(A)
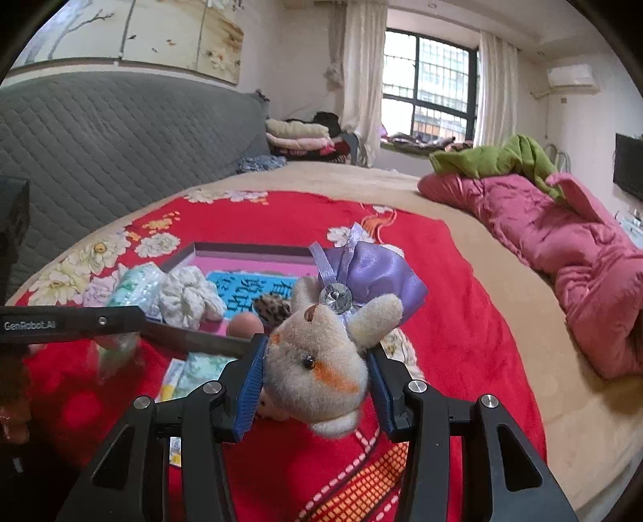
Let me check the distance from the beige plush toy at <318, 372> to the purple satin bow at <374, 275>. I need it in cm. Straight line: 4.9 cm.
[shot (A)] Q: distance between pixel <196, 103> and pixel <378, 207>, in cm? They're about 100.0 cm apart.
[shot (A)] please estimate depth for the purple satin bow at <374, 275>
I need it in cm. Somewhere near 11.0 cm.
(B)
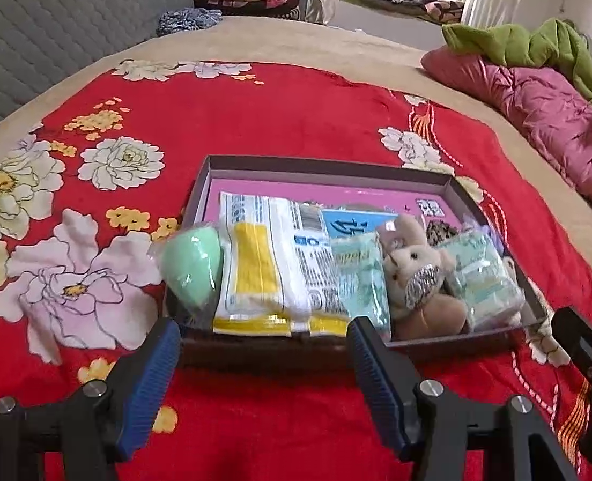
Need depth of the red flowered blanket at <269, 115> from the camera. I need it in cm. Depth: 46.9 cm.
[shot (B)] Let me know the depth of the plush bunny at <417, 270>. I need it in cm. Looks like 20.1 cm.
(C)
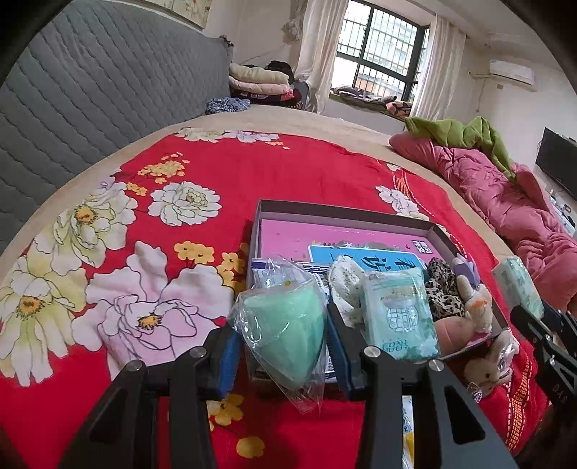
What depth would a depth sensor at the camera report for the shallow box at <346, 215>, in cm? 30.2 cm, roughly.
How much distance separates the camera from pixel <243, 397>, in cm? That's 11.6 cm.
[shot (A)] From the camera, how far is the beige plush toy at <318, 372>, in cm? Roughly 8.9 cm.
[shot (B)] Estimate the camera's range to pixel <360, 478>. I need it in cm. Depth: 15.6 cm.
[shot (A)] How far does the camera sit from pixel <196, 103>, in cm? The depth is 87.4 cm.
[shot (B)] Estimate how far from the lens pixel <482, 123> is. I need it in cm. Pixel <482, 123> sits about 62.2 cm away.
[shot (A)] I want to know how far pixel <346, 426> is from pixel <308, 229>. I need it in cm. Close to 48.2 cm.
